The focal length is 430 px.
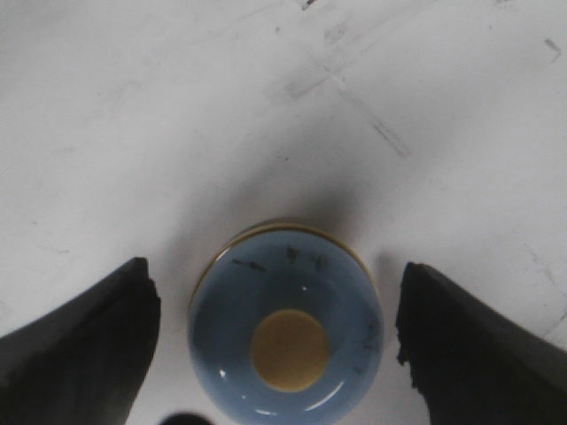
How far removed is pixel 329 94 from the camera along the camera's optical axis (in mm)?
160

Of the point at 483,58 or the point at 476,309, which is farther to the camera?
the point at 483,58

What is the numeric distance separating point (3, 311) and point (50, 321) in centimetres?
9.3

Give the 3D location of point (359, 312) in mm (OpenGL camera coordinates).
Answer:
(20, -33, -119)

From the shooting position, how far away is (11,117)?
15.8 centimetres

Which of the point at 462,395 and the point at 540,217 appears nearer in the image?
the point at 462,395

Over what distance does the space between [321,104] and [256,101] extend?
0.94 inches

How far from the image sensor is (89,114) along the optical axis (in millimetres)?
158

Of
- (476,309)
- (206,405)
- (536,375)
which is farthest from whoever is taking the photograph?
(206,405)

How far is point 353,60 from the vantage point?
0.162m

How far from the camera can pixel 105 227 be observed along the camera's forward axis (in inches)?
6.10

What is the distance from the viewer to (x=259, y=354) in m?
0.109

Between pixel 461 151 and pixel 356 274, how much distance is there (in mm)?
67

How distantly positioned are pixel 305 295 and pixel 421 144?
0.077m

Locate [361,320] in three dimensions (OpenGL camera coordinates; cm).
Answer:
(2.1, -3.5, -11.9)

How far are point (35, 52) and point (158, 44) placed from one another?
0.146 ft

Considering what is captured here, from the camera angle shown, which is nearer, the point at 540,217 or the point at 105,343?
the point at 105,343

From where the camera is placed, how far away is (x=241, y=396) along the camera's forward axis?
11.5 centimetres

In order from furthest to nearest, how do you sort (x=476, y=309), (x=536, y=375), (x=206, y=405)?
(x=206, y=405)
(x=476, y=309)
(x=536, y=375)

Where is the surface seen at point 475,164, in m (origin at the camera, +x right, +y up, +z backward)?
(0.069, 0.010, -0.159)

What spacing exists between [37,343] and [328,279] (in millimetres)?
70

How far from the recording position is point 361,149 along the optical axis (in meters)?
0.159

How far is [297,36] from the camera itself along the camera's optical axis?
162mm
